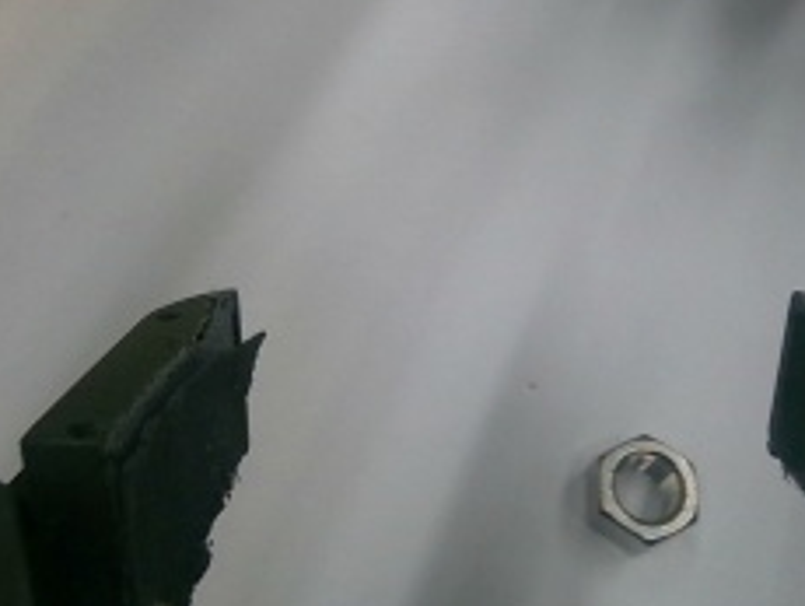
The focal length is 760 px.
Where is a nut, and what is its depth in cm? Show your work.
Pixel: (649, 474)
Endpoints: (649, 439), (649, 544)
Size in the image = 544 - 439 = 105 px
Physical size ~ 2.1 cm
Depth = focal length * physical size / size in the image = 760 * 2.1 / 105 = 15.2 cm
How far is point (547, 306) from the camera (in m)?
0.189
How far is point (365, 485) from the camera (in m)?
0.167
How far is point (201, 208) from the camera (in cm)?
19.8
